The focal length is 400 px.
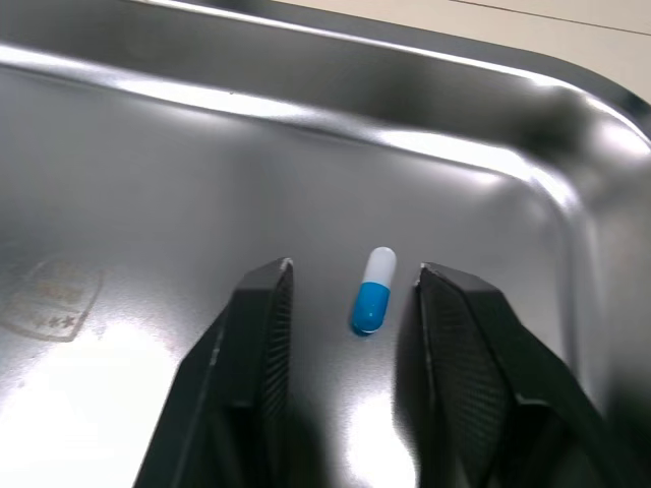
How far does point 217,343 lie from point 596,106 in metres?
0.11

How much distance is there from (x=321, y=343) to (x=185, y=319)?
0.113ft

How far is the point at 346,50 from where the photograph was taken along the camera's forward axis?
11.1cm

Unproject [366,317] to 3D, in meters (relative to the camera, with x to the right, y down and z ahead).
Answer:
(0.010, 0.017, 0.098)

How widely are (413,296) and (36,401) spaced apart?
9.2cm

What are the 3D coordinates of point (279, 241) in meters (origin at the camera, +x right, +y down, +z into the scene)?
(-0.013, -0.001, 0.111)

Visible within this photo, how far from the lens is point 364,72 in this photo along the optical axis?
0.377 ft

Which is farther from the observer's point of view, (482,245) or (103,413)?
(482,245)

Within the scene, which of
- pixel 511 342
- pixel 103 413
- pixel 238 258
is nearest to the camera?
pixel 511 342

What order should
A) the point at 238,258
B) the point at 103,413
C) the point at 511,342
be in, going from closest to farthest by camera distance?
the point at 511,342 < the point at 103,413 < the point at 238,258

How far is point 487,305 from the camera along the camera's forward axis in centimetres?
7.0

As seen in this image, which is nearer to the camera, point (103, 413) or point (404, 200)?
point (103, 413)

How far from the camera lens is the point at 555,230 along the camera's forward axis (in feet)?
0.37

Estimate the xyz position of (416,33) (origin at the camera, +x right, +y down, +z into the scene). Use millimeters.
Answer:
(26, -61, 113)

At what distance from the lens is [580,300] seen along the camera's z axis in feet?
0.33

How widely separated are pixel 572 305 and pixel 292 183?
8.3 cm

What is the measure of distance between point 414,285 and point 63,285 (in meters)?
0.09

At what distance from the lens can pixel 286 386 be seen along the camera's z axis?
8.8cm

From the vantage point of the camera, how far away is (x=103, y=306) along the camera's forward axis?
9.9 cm

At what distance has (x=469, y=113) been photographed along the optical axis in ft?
0.39

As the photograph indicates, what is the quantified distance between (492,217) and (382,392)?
6.2 cm

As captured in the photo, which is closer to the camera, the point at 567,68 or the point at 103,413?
the point at 103,413

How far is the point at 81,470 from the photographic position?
8.1 cm
